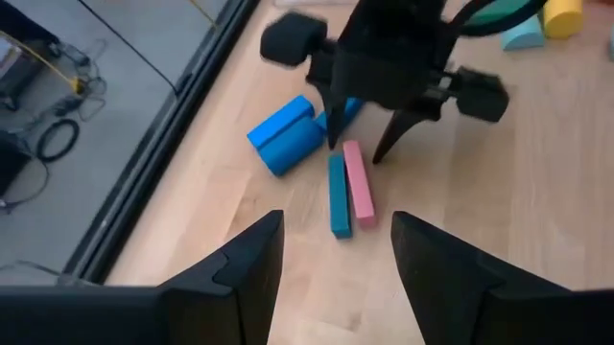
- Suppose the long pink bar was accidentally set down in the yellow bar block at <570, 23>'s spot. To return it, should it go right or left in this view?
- Left.
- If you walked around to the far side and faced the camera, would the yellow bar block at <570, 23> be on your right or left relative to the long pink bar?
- Left.
